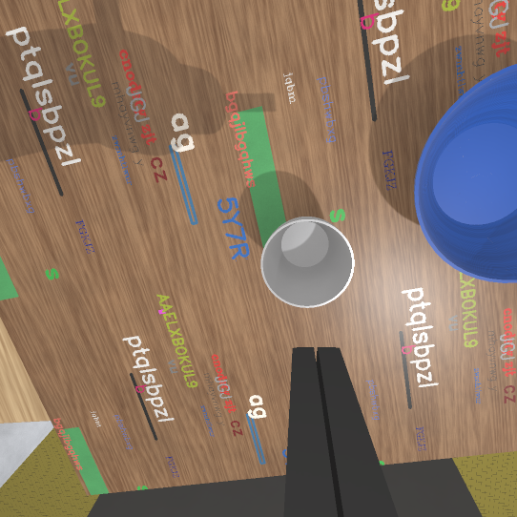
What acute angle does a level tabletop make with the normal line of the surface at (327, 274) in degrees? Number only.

12

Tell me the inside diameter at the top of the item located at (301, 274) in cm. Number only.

5.5

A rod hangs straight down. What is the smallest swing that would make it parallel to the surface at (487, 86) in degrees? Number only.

21

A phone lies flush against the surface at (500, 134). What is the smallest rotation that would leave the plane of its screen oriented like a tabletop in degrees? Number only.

0

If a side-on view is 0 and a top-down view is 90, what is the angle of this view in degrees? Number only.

73

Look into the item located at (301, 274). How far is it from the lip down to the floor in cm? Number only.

5.2

